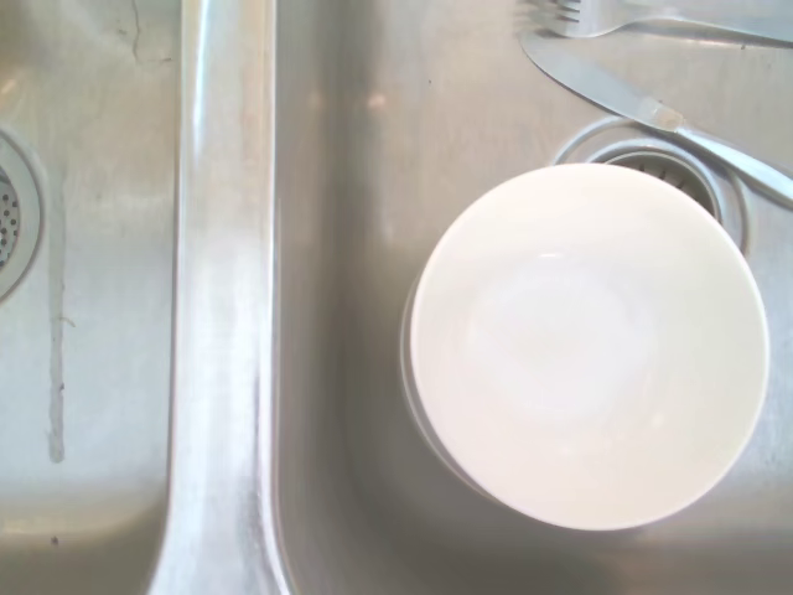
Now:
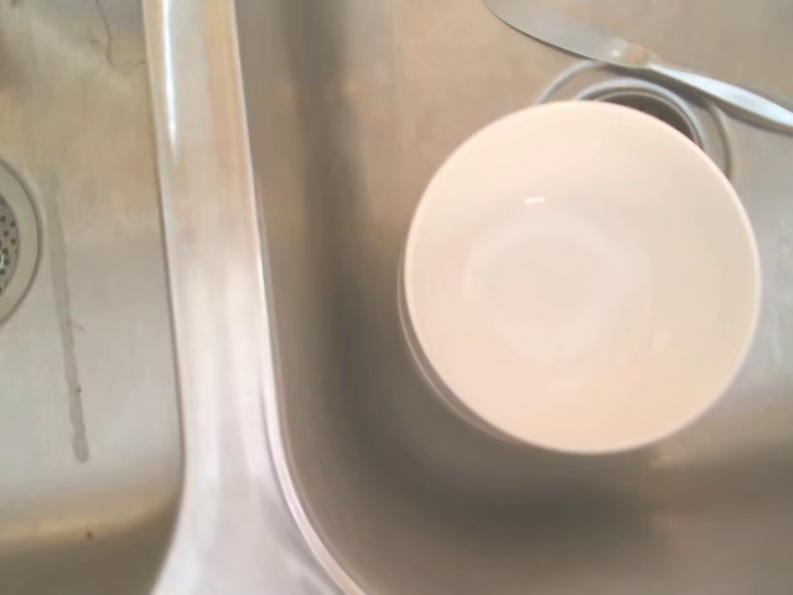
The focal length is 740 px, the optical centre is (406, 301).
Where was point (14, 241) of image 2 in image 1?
[14, 222]
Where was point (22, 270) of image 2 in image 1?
[20, 256]
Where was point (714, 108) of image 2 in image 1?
[737, 180]
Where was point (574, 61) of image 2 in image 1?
[603, 115]
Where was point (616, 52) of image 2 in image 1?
[646, 112]
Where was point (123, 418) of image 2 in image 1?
[103, 419]
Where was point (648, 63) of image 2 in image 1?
[677, 128]
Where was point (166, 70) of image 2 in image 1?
[202, 96]
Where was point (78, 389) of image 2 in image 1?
[61, 385]
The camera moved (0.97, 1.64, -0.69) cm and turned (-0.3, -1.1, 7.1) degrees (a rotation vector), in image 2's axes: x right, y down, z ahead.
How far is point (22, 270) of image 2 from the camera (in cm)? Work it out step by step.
In image 1: (20, 256)
Lens distortion: small
With the camera's turn undone = (20, 256) rotated by (0.3, 1.1, -7.1) degrees = (35, 299)
Parallax in y = 299 − 270 = 29 px
Pixels from centre = 299 − 301 = -2 px
Depth = (focal length × move down − pixels from centre × move ahead) ÷ parallax = (740 × 1.64 − (-2) × (-0.69)) ÷ 29 = (1213.6 − 1.38) ÷ 29 = 1212.22 ÷ 29 = 41.8 cm
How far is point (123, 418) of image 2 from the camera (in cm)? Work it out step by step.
In image 1: (103, 419)
Lens distortion: small
With the camera's turn undone = (103, 419) rotated by (0.3, 1.1, -7.1) degrees = (136, 450)
Parallax in y = 450 − 418 = 32 px
Pixels from centre = 450 − 301 = 149 px
Depth = (focal length × move down − pixels from centre × move ahead) ÷ parallax = (740 × 1.64 − 149 × (-0.69)) ÷ 32 = (1213.6 − (-102.81)) ÷ 32 = 1316.41 ÷ 32 = 41.1 cm
